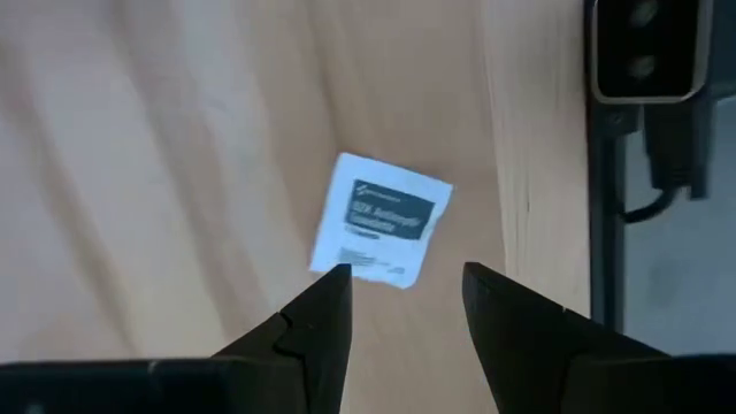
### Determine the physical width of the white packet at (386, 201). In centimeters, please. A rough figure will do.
5 cm.

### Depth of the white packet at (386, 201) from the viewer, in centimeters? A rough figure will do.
17 cm.

